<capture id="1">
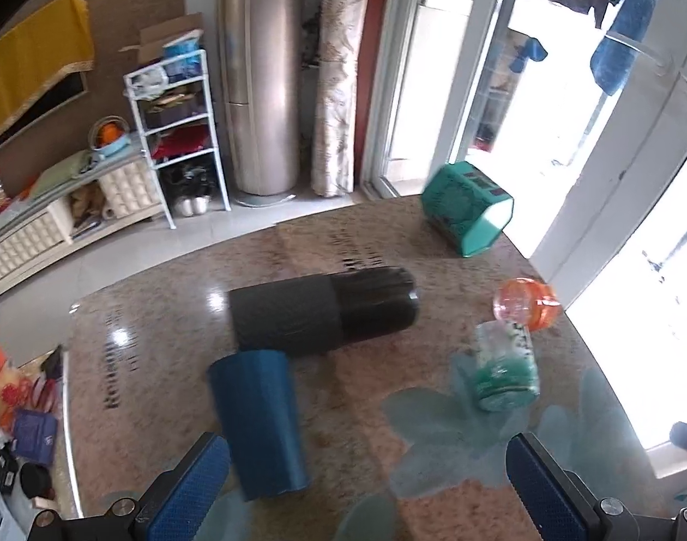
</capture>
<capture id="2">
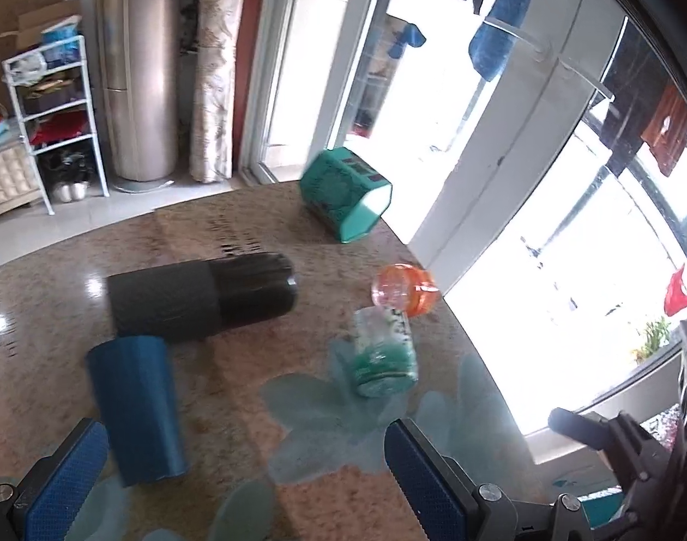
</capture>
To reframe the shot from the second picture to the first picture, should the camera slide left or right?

left

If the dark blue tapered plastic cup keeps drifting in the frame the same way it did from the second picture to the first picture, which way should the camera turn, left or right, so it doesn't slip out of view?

right

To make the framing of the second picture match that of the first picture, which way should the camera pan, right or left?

left

